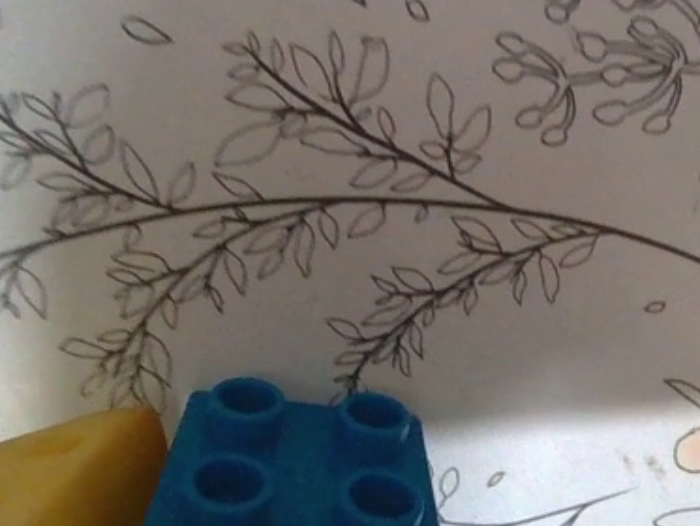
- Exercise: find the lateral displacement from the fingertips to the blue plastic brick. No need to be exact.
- left: 17 millimeters
